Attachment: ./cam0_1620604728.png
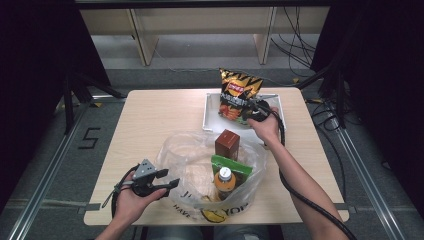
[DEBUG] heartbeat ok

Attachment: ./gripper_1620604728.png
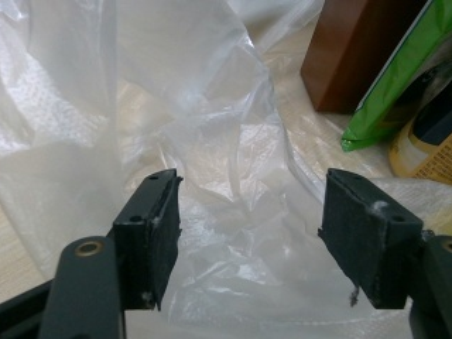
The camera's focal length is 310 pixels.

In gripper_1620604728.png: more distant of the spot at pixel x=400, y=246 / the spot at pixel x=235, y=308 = spot at pixel x=235, y=308
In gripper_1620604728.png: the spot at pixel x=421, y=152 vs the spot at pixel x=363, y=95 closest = spot at pixel x=421, y=152
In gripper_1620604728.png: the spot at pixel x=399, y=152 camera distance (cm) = 21.3
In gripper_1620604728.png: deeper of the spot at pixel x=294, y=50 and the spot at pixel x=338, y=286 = spot at pixel x=294, y=50
